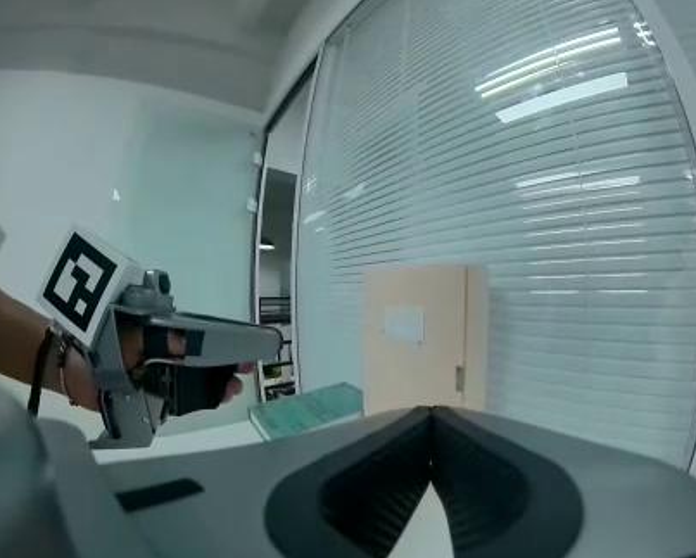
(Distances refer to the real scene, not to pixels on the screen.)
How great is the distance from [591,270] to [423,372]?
0.277m

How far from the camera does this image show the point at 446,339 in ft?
1.093

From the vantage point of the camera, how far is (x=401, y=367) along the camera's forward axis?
0.404m

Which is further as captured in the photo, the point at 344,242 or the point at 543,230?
the point at 344,242

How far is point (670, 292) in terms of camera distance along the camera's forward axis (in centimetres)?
14.6

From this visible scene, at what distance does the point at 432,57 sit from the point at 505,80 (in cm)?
24.5

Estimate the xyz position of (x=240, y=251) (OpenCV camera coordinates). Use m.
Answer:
(-0.731, -0.181, 1.810)

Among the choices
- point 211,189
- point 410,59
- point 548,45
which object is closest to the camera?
point 548,45

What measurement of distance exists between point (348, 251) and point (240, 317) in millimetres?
1352

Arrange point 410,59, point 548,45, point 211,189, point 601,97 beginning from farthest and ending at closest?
1. point 211,189
2. point 410,59
3. point 548,45
4. point 601,97

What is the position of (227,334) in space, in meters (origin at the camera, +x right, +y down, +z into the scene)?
(-0.083, 0.037, 0.180)

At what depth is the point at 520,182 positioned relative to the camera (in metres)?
0.319

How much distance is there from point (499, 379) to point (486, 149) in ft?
1.274

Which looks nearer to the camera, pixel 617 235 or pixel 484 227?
pixel 617 235

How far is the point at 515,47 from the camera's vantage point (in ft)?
1.000

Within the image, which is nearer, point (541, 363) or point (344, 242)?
point (541, 363)

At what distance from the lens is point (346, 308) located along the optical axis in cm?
71.7

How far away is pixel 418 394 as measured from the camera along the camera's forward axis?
0.371 meters

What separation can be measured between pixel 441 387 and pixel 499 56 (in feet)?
1.943

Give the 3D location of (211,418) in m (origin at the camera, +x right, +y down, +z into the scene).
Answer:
(-0.992, 0.949, 1.719)

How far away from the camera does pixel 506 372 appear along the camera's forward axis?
0.333m

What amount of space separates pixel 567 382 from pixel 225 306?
188.1 cm

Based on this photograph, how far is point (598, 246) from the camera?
0.735 ft
